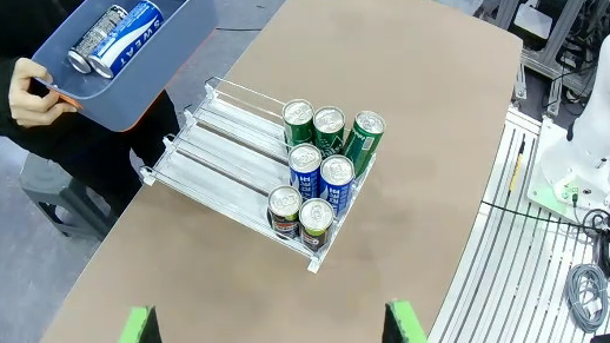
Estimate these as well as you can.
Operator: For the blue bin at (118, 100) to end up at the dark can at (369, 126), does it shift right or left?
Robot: Right
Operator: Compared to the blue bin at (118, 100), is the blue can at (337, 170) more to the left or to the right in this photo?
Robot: Right
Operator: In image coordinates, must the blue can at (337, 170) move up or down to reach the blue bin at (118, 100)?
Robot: Up
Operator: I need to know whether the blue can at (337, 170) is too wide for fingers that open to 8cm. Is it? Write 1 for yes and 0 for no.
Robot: 0
